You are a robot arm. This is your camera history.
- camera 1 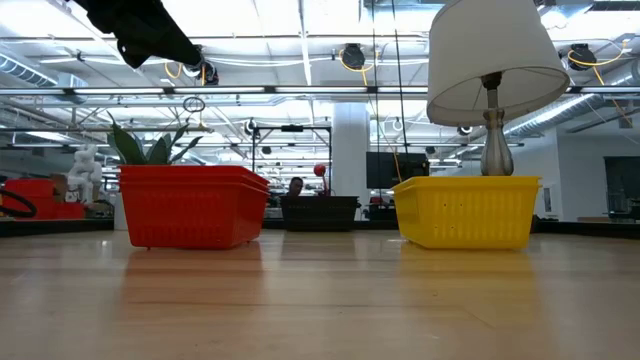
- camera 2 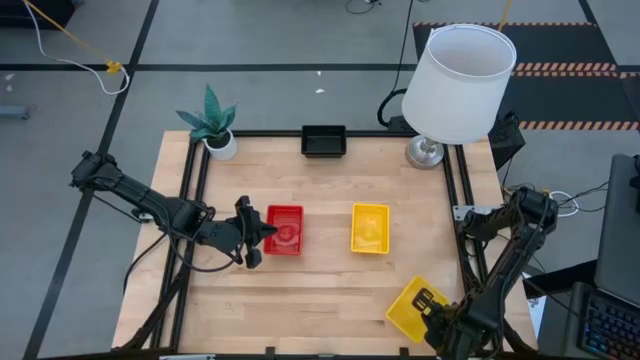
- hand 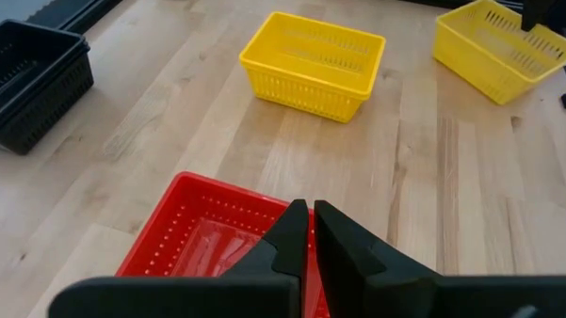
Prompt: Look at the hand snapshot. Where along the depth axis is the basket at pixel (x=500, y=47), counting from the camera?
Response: 472 millimeters

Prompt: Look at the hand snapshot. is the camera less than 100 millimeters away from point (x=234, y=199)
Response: no

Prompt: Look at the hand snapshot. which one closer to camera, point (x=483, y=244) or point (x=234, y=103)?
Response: point (x=483, y=244)

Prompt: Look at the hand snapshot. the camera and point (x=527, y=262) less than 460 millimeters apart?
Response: yes

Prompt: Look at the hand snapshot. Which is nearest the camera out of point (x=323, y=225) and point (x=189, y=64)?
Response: point (x=323, y=225)

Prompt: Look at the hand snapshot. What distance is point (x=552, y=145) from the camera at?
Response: 374 millimeters

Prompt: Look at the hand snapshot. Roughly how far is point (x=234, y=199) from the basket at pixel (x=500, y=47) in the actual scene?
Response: 483 millimeters

